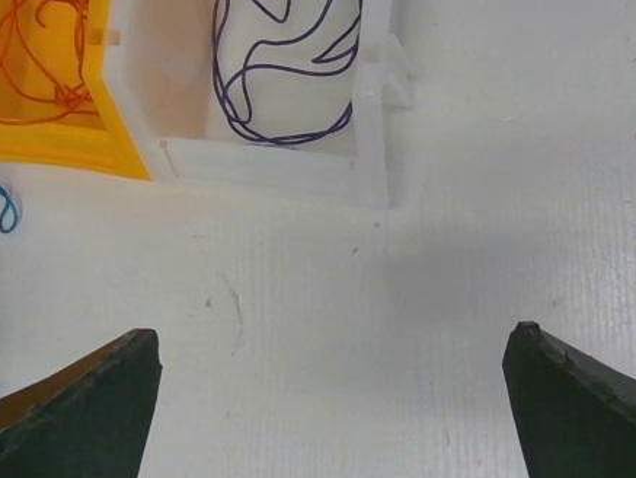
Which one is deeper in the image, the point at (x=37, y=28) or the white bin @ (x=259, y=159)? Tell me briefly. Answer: The point at (x=37, y=28) is further away.
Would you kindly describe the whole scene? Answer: Two open bins sit side by side at the top left of a pale, scuffed surface, each holding loose cord. A small loop of cord lies at the left edge, and the dark tips of a gripper reach in from the lower corners. Much of the surface is empty.
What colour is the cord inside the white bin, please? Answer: Dark purple or navy
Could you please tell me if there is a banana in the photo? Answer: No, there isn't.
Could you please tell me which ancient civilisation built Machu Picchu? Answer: The Inca
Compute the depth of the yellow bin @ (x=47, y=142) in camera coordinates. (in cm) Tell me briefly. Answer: Its depth is about 32.1 centimetres.
